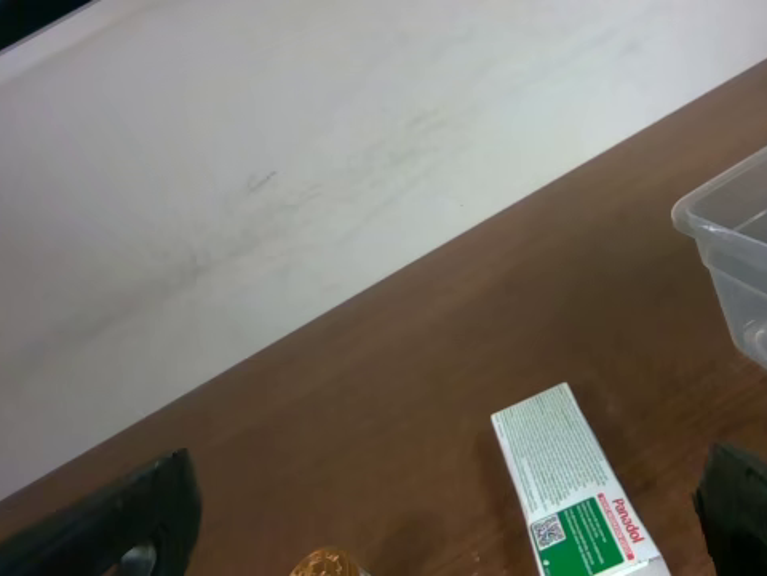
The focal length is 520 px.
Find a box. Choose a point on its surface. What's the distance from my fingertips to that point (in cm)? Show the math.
Where the fingertips would meet: at (449, 473), depth ~ 9.5 cm
Box: at (588, 533), depth ~ 22.9 cm
Ahead = object depth - fingertip depth = 22.9 - 9.5 = 13.4 cm
Right of the fingertips ~ 6.0 cm
Down from the fingertips ~ 7.5 cm
Distance = sqrt(ahead**2 + right**2 + down**2) = sqrt(13.4**2 + 6.0**2 + 7.5**2) = 16.5 cm
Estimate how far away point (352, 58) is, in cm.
53.8
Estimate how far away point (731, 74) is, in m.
0.647
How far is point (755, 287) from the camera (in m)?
0.249
